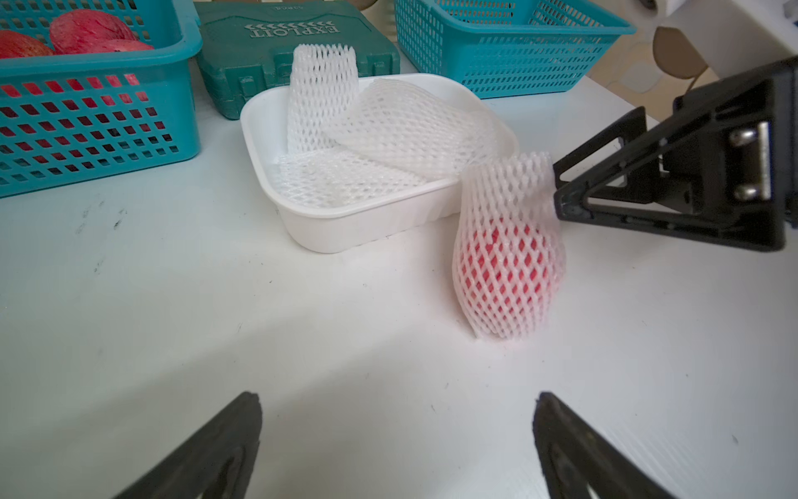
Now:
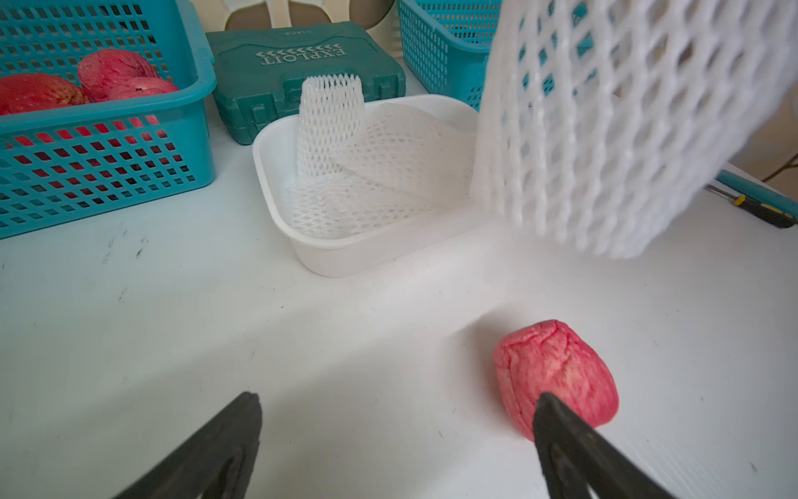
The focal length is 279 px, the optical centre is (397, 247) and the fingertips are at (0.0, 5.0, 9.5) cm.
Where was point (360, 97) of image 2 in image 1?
[354, 69]
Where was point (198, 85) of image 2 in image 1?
[182, 44]
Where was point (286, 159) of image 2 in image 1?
[276, 133]
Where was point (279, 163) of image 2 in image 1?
[268, 137]
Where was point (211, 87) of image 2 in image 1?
[196, 48]
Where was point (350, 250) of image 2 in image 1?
[343, 222]
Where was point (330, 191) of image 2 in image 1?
[321, 164]
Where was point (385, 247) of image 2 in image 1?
[379, 222]
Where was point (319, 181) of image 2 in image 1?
[310, 155]
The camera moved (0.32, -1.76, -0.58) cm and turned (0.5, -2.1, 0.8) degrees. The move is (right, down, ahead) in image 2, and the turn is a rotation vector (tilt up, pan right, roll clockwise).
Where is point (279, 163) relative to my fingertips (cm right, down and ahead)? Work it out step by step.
In image 1: (268, 137)
Lens distortion: small
With the camera's turn undone = (268, 137) rotated by (-0.5, 2.1, -0.8) degrees = (279, 143)
Parallax in y = 143 − 163 = -20 px
Pixels from centre = 143 − 247 = -104 px
Depth = (focal length × move down − pixels from centre × move ahead) ÷ parallax = (279 × (-1.76) − (-104) × (-0.58)) ÷ (-20) = (-491.04 − 60.32) ÷ (-20) = -551.36 ÷ (-20) = 27.6 cm
Right of the camera ≈ -11.7 cm
Down from the camera ≈ -7.8 cm
From the fingertips = (right, down, depth) − fingertips = (-11.7, -7.8, 27.6) − (0.0, 5.0, 9.5) = (-11.7, -12.8, 18.1) cm
Between the fingers? no
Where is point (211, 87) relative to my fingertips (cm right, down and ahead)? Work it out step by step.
In image 1: (196, 48)
Lens distortion: small, but non-square pixels can throw off triangulation
Depth ≈ 22.5 cm
Right of the camera ≈ -15.1 cm
Down from the camera ≈ -12.1 cm
From the fingertips = (right, down, depth) − fingertips = (-15.1, -12.1, 22.5) − (0.0, 5.0, 9.5) = (-15.1, -17.1, 13.0) cm
Between the fingers? no
